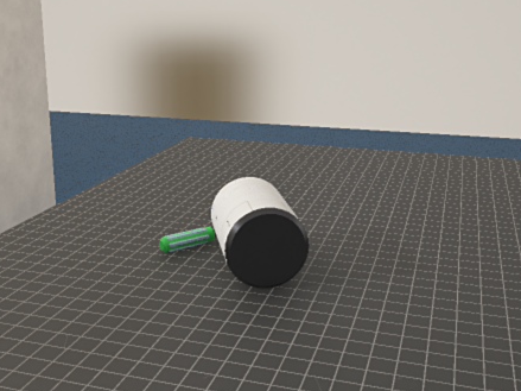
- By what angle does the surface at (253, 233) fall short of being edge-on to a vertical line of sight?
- 0 deg
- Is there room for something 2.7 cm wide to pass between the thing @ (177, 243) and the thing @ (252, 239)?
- no
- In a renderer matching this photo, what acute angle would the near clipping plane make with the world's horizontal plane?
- 73 deg
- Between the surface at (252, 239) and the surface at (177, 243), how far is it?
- 12.2 cm
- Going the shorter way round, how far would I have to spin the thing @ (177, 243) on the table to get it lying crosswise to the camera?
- 37 deg
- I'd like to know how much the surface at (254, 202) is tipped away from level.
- 12 deg
